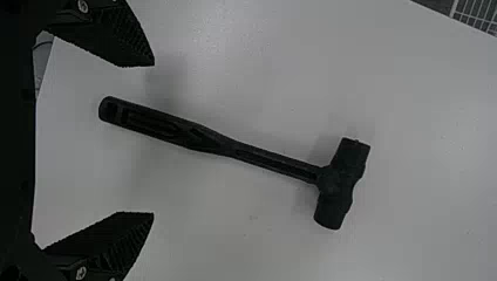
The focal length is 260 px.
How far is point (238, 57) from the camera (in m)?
0.200
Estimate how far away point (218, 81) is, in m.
0.202
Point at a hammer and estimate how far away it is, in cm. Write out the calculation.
Position in the image: (335, 178)
Endpoints: (125, 100), (353, 188)
Apparent size = √((353 - 125)² + (188 - 100)²) = 244 px
Physical size ≈ 18.8 cm
Depth = focal length × physical size / apparent size = 260 × 18.8 / 244 = 20.0 cm
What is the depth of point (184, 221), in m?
0.218
